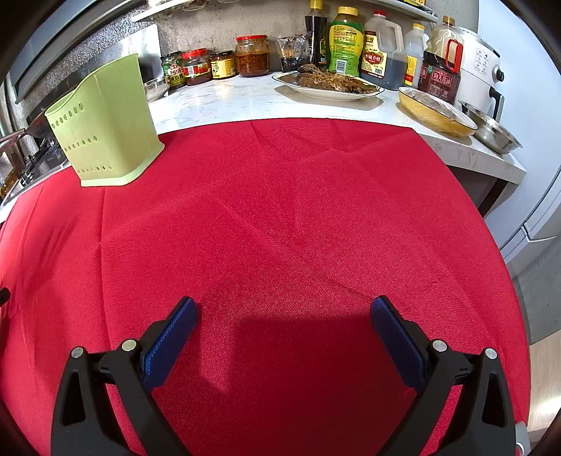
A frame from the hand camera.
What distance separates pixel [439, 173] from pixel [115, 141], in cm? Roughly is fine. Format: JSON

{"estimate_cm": 36}

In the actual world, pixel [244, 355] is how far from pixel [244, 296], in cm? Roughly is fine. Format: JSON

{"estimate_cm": 3}

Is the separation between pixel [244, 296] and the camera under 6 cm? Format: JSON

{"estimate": false}

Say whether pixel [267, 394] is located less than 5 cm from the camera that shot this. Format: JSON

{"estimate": false}

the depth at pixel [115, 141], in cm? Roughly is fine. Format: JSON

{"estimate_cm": 15}

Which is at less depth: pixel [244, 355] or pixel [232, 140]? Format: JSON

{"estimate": "pixel [244, 355]"}

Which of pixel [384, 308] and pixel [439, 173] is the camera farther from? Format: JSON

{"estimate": "pixel [439, 173]"}

